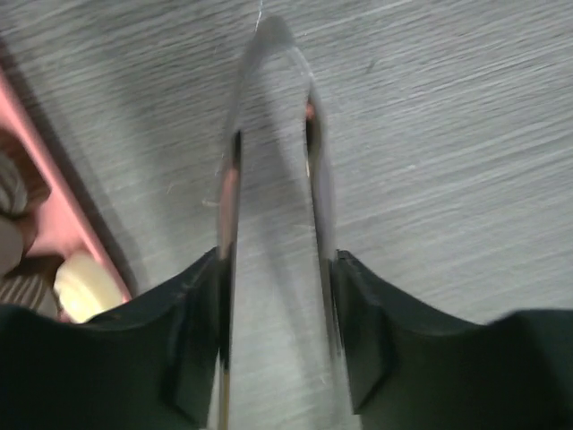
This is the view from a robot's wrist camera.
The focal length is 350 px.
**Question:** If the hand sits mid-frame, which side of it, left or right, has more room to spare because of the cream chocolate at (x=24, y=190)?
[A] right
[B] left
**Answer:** [A]

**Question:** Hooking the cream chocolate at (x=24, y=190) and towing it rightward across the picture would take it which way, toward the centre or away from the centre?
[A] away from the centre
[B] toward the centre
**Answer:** [B]

